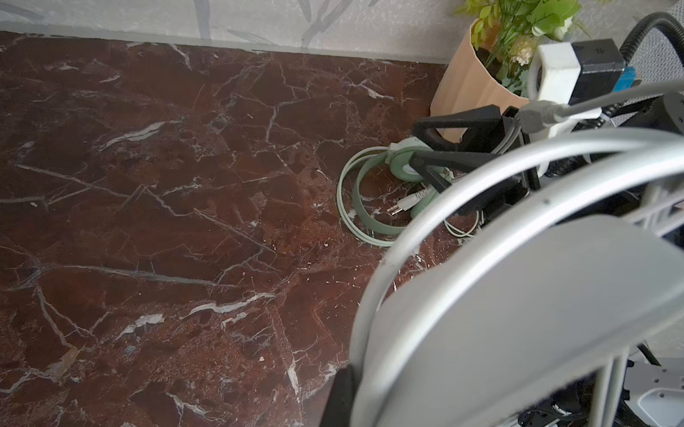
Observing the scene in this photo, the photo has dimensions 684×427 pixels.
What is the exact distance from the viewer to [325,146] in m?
0.579

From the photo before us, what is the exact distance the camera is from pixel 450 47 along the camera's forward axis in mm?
781

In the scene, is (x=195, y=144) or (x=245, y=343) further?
(x=195, y=144)

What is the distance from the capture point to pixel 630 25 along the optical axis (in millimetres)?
581

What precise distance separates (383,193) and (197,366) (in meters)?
0.402

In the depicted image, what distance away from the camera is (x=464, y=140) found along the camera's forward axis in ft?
0.944

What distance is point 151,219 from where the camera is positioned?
1.473 feet

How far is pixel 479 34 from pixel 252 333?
654mm

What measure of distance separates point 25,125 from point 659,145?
2.194ft

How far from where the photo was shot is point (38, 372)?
35.5 centimetres

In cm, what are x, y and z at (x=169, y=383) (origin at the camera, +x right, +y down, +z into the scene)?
(-22.1, 20.5, 37.9)

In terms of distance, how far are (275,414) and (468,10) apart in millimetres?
767

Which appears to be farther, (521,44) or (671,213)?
(521,44)

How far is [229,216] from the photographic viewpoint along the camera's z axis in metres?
0.479

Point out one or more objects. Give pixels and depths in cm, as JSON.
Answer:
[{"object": "green headphones", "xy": [360, 205], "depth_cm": 52.6}]

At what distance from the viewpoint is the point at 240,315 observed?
428mm

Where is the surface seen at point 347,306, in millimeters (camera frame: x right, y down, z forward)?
(11, 146, 471)

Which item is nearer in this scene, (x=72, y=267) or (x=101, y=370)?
(x=101, y=370)
